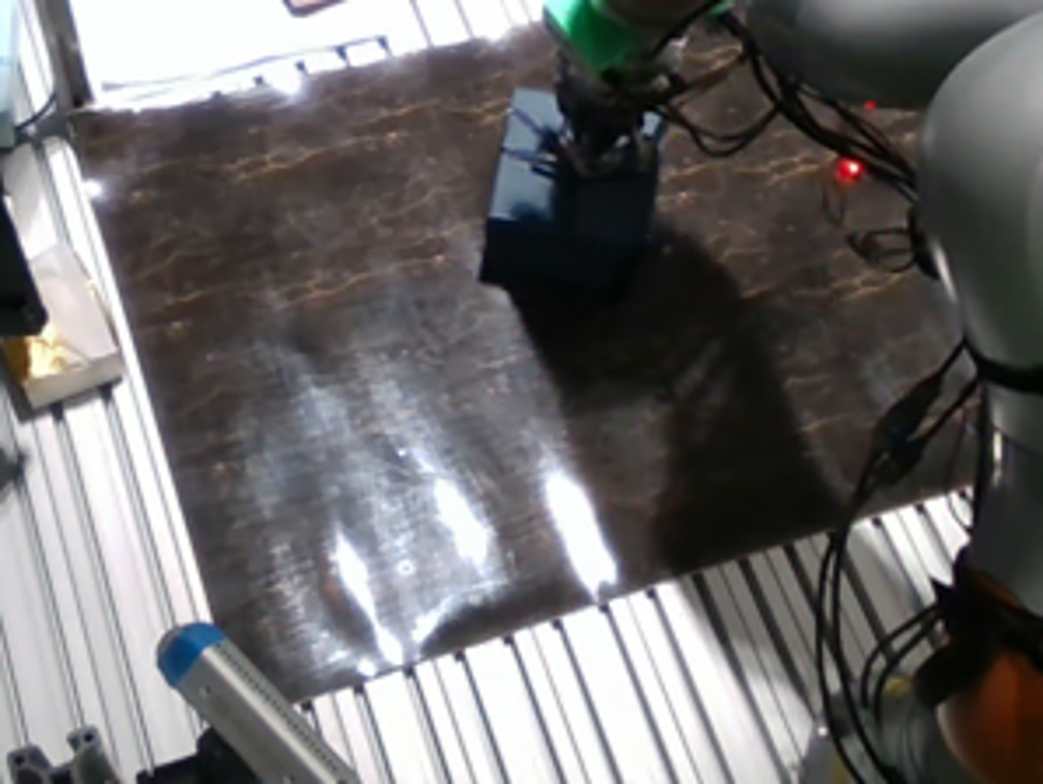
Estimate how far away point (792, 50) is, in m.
0.975
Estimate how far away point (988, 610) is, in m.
0.948
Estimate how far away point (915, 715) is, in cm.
101.1
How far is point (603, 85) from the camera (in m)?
1.298
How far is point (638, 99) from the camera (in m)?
1.310
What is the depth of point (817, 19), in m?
0.937
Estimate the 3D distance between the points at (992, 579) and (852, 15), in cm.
34.3
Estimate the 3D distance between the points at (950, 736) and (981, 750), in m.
0.023
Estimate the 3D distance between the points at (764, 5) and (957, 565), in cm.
36.6
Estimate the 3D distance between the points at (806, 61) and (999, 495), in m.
0.284
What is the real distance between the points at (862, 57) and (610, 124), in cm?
45.2
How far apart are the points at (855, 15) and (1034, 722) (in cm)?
42.8
